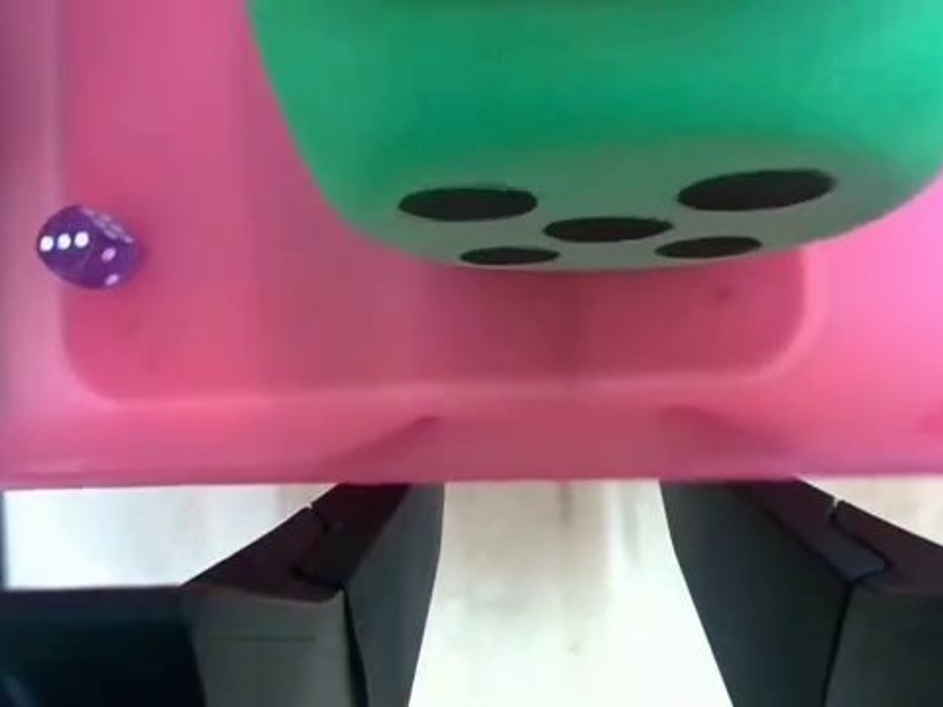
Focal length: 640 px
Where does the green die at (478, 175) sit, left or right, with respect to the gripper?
I'd say left.
